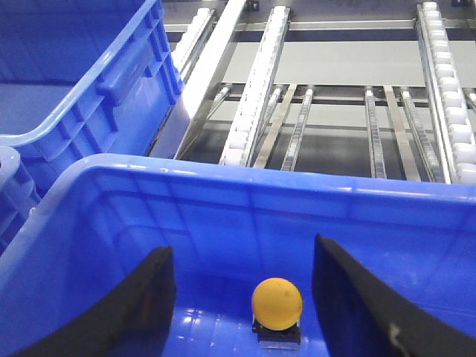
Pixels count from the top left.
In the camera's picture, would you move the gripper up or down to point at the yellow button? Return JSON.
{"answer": "down"}
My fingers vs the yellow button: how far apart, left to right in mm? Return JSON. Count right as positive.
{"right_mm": 28}
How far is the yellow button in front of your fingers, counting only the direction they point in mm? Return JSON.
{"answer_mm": 119}
